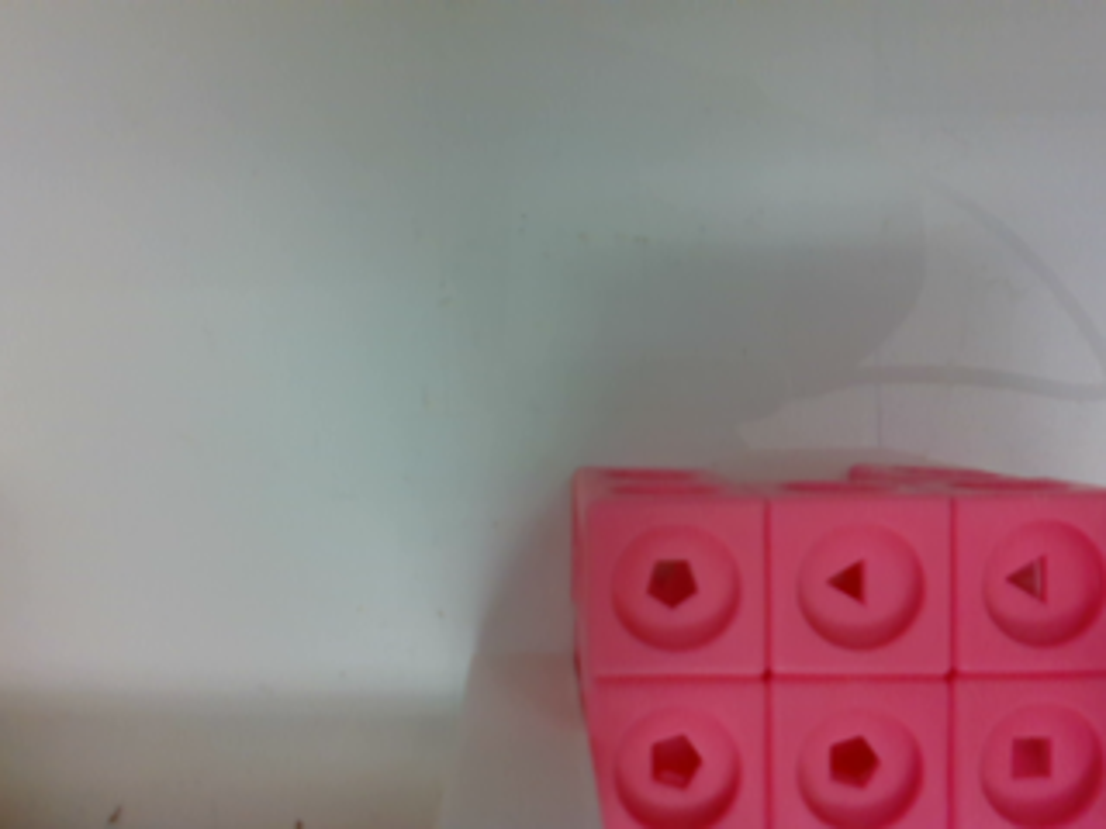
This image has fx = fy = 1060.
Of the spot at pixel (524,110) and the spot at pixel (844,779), the spot at pixel (524,110) is lower.
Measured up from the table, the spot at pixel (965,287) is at 0 mm.
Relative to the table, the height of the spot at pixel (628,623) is 40 mm.
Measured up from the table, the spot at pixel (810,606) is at 38 mm.
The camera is 149 mm above the table.
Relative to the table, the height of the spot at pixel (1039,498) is 36 mm.
